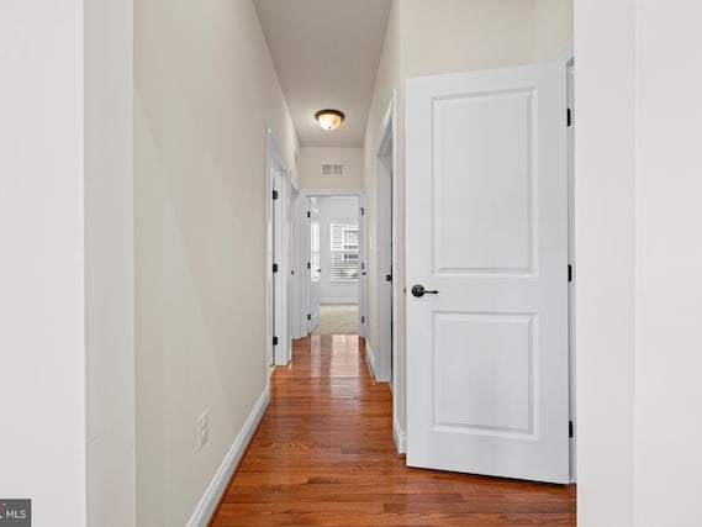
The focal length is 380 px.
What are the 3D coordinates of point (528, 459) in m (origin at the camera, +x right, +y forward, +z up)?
(0.86, 1.88, -0.95)

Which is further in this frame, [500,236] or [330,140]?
[330,140]

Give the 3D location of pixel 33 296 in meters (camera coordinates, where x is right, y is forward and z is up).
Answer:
(-0.56, 0.66, -0.06)

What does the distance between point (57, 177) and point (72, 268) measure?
0.53 feet

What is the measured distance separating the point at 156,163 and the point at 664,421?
4.47 ft

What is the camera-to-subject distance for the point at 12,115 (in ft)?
2.15

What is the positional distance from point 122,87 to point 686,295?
43.1 inches

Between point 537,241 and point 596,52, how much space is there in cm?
122

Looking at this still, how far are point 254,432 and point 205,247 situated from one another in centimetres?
138

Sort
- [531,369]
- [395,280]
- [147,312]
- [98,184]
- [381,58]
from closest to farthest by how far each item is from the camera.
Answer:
1. [98,184]
2. [147,312]
3. [531,369]
4. [395,280]
5. [381,58]

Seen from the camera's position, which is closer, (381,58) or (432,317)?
(432,317)

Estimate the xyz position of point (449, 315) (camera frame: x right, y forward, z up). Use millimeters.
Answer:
(499, 1959, -263)

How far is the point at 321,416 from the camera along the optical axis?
2655 mm

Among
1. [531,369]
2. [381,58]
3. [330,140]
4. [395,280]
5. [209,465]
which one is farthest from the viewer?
[330,140]

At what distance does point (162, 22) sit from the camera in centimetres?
122

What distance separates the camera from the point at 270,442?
7.46ft

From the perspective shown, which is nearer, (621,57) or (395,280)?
(621,57)

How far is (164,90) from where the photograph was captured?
122 centimetres

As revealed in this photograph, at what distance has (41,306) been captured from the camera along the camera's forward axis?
66 cm

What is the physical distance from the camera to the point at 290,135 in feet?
14.1

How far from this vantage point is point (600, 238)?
76 centimetres

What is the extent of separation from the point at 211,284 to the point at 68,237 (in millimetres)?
1020

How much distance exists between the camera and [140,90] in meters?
1.07
